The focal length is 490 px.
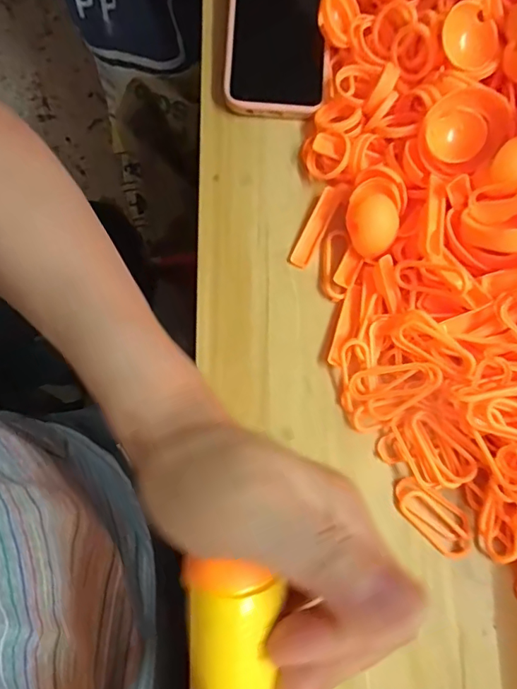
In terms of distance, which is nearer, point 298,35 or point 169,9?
point 298,35

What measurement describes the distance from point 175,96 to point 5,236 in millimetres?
541

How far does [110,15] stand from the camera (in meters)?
0.858

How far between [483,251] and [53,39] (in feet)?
4.805

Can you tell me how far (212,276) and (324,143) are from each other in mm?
128

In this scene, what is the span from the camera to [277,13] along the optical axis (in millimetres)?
695

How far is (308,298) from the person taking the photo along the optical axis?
0.363m

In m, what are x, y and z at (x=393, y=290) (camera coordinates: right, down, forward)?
(0.095, -0.036, 0.346)

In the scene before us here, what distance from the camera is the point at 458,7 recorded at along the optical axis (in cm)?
34.1

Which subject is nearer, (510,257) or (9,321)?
(510,257)

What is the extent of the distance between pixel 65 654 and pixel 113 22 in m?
0.955

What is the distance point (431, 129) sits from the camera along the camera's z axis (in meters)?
0.344

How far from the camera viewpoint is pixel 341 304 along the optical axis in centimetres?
35.7

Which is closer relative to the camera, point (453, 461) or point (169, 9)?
point (453, 461)

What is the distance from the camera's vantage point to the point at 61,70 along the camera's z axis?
1249 millimetres

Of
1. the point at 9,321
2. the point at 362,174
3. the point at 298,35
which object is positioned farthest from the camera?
the point at 298,35

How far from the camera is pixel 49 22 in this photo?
1338 mm

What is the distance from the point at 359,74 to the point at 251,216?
0.134m

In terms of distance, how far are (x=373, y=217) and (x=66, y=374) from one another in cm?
50.5

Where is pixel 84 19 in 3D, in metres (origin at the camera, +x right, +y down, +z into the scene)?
(-0.305, -0.563, 0.890)

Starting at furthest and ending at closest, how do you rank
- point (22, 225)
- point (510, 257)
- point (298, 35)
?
point (298, 35) → point (510, 257) → point (22, 225)

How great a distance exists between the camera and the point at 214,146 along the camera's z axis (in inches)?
15.42

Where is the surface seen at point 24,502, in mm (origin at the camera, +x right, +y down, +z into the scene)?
(-112, 77, 226)
